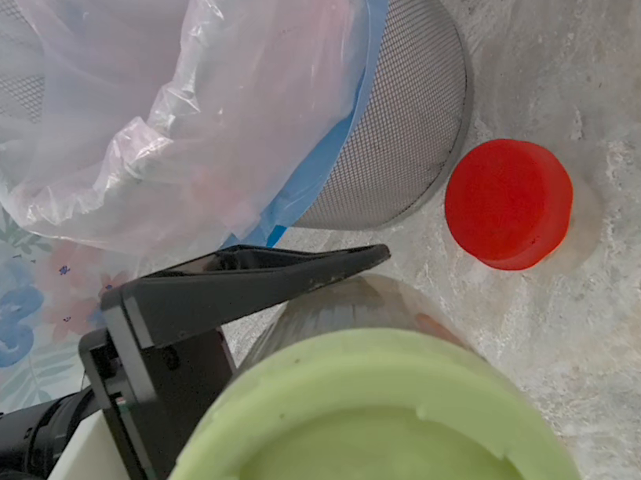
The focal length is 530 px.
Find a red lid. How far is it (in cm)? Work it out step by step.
Location: (509, 202)
Edge pixels: (446, 195), (571, 215)
Apparent size = √((571 − 446)² + (215 − 195)²) = 127 px
Physical size ≈ 7.2 cm
Depth = focal length × physical size / apparent size = 530 × 7.2 / 127 = 30.0 cm
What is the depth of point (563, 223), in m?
0.300
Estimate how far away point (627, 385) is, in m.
0.380
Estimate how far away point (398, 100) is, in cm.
34.9
